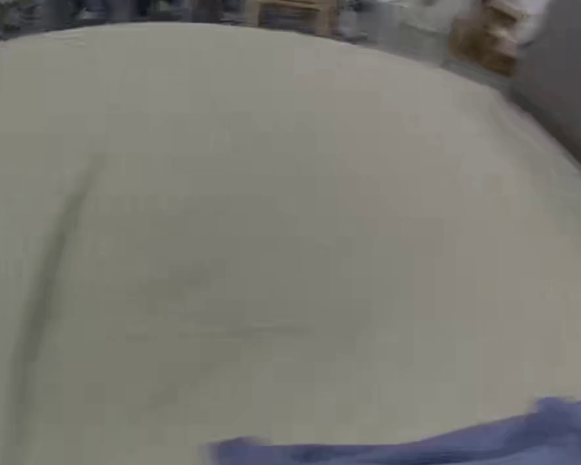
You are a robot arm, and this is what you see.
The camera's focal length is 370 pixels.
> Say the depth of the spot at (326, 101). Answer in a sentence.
The distance between the lens and the spot at (326, 101) is 70.7cm.
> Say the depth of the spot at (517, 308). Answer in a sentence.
The distance between the lens and the spot at (517, 308) is 38.5cm.
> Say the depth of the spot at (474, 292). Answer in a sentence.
The distance between the lens and the spot at (474, 292) is 39.1cm.
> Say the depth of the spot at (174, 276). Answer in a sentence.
The distance between the lens and the spot at (174, 276) is 34.2cm.
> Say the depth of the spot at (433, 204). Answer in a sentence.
The distance between the lens and the spot at (433, 204) is 51.0cm.
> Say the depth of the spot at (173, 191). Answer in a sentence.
The distance between the lens and the spot at (173, 191) is 43.3cm.
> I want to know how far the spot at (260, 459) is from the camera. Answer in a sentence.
The distance between the camera and the spot at (260, 459) comes out to 22.4cm.
